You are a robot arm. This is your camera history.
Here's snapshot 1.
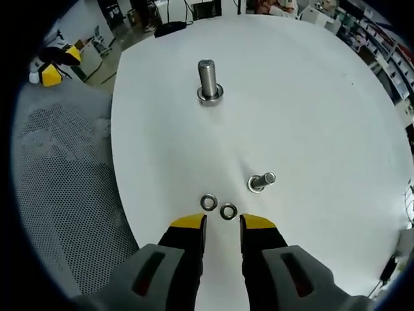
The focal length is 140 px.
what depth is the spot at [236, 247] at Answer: 5.4 inches
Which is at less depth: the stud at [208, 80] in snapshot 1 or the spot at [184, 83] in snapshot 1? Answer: the stud at [208, 80] in snapshot 1
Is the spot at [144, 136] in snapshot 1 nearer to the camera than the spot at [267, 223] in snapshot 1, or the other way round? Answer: the spot at [267, 223] in snapshot 1
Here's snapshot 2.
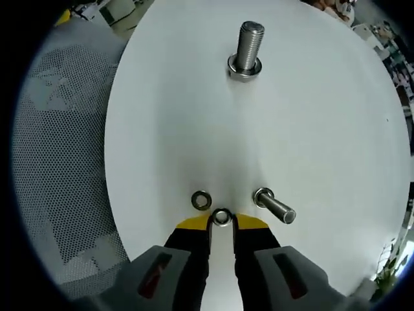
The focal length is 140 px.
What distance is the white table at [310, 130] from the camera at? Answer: 5.2 inches
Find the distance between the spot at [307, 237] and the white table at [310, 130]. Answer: 5.3 inches
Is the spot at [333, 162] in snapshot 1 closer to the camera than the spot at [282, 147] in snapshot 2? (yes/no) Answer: no
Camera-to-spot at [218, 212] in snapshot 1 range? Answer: 5.9 inches
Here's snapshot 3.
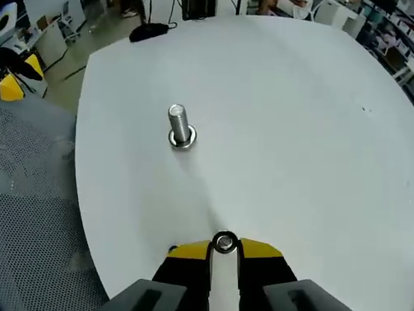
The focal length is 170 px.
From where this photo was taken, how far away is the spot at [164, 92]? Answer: 11.2 inches
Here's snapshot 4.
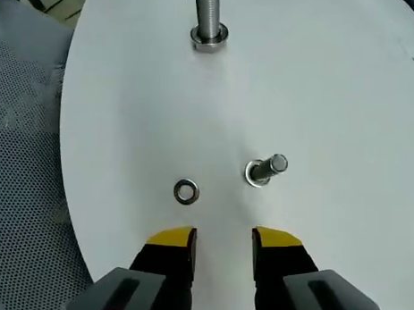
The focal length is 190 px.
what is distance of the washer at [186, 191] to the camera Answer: 5.7 inches
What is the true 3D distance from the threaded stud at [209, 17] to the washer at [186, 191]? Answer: 5.8 inches
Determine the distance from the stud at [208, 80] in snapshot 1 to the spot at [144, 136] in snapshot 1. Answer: 4.9 inches
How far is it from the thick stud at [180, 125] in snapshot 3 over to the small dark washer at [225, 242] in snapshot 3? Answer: 5.2 inches
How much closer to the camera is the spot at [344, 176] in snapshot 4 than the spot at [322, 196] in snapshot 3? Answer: 2.5 inches
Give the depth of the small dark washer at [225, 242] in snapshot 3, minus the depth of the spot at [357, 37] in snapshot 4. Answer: -2.1 inches
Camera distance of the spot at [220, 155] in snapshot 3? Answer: 9.1 inches
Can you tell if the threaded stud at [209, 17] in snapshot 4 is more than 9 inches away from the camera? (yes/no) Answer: no
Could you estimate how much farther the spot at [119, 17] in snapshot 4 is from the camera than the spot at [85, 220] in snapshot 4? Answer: 2.0 inches
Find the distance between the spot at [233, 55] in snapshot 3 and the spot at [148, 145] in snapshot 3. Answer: 10.6 inches
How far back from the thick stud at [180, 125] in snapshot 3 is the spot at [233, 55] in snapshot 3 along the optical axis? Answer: 5.7 inches
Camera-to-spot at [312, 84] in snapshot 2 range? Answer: 5.4 inches
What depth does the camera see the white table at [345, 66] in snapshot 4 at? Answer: 6.4 inches
